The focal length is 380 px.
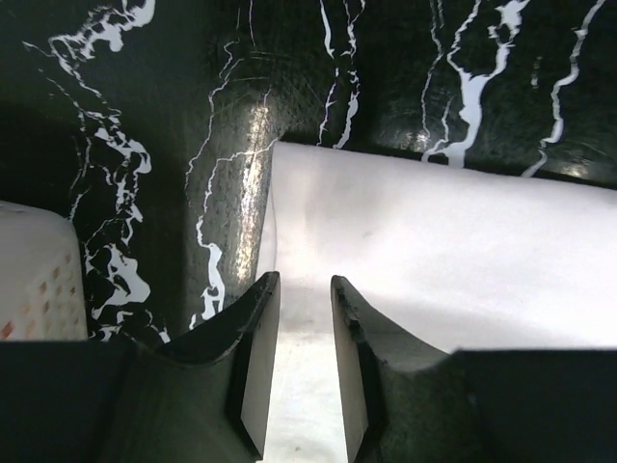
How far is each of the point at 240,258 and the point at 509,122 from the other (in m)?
0.148

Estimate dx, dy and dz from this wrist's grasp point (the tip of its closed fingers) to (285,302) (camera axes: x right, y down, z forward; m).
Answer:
(-0.012, 0.019, 0.065)

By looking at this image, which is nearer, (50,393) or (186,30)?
(50,393)

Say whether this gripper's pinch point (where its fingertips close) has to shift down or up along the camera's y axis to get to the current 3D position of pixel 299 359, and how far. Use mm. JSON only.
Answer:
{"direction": "down", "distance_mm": 57}

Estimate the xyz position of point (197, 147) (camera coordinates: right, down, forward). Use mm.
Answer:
(-56, -43, 185)

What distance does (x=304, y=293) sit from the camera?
21.1 cm

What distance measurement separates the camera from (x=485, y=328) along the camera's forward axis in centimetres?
20.5

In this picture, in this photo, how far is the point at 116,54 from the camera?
171mm

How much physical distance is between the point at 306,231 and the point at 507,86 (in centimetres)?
11.2

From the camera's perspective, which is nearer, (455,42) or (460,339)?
(455,42)

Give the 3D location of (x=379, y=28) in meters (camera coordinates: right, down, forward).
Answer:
(0.029, -0.086, 0.155)

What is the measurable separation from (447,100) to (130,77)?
146mm

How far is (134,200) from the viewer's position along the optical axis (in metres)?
0.200

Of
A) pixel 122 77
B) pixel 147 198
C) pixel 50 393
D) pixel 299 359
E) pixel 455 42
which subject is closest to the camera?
pixel 50 393

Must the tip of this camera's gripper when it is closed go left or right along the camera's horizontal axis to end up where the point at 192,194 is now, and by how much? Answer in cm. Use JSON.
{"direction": "left", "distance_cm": 5.9}

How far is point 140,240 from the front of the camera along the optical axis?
0.210 m

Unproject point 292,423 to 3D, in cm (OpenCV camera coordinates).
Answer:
(-1.2, 12.6, 25.0)

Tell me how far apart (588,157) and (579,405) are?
0.178m

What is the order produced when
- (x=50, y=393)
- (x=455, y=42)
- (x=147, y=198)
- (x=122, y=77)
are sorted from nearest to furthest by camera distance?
(x=50, y=393)
(x=455, y=42)
(x=122, y=77)
(x=147, y=198)

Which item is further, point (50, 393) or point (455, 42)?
point (455, 42)

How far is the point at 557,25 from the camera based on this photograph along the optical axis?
0.148 metres

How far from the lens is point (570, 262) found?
18.4cm

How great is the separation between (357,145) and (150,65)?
10.2cm

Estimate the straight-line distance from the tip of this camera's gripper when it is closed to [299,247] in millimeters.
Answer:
52

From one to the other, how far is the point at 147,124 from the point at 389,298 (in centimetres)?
15.3

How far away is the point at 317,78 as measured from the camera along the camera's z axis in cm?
16.6

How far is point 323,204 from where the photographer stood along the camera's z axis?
0.620 ft
